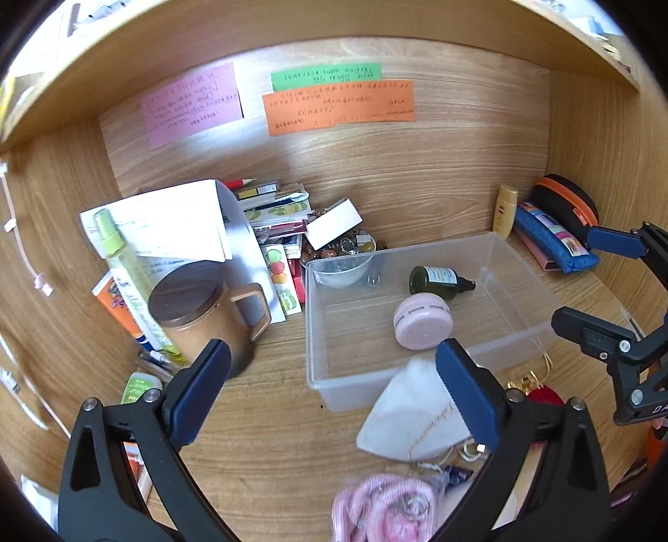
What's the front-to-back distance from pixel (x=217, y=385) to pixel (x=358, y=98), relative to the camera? 19.7 cm
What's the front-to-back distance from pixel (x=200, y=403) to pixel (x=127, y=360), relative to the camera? 17.9 cm
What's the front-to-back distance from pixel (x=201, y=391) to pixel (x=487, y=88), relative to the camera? 20.3 cm
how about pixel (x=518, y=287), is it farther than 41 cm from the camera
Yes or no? no
